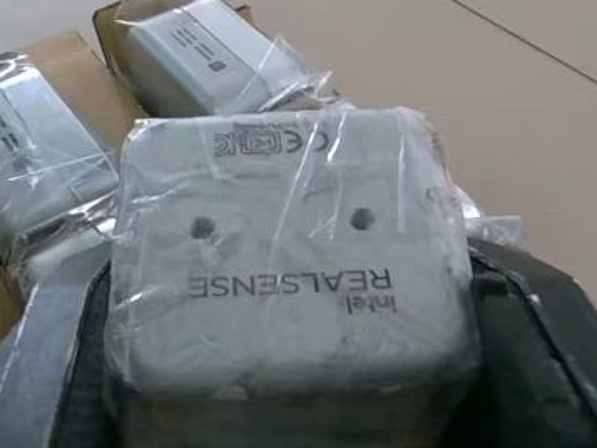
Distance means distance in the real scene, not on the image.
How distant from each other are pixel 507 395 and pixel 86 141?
0.266ft

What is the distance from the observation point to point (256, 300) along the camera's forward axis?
7.1 centimetres

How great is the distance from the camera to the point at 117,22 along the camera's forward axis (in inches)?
5.31

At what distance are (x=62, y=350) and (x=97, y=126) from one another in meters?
0.071

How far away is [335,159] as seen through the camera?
8.5cm

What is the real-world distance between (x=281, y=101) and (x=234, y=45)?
1.7 cm

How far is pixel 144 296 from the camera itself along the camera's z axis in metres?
0.071

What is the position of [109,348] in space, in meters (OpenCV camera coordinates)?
(-0.020, 0.013, 0.068)

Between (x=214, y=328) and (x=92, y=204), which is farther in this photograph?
(x=92, y=204)

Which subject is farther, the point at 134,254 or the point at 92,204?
the point at 92,204

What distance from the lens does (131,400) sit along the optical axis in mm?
67

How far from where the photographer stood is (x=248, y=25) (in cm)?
13.3

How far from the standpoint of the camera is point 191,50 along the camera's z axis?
0.127 m

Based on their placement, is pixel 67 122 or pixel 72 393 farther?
pixel 67 122

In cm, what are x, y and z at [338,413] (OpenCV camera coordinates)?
(0.4, 2.0, 7.3)

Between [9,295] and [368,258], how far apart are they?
0.064 meters

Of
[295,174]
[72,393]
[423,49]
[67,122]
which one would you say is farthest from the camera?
[423,49]

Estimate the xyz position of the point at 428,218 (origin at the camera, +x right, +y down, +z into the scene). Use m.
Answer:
(0.015, -0.001, 0.080)

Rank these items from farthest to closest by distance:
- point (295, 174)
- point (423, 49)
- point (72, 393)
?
point (423, 49), point (295, 174), point (72, 393)

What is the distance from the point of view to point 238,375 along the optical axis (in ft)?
0.219

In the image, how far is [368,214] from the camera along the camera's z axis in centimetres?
8.0

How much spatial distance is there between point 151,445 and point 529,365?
41mm
